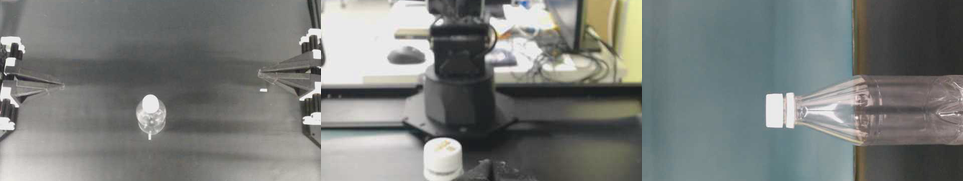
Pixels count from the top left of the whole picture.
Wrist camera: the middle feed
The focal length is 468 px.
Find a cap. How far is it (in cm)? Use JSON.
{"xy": [442, 159], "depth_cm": 37.7}
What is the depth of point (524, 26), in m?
1.542
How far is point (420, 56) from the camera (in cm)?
123.9
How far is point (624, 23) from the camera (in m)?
2.254
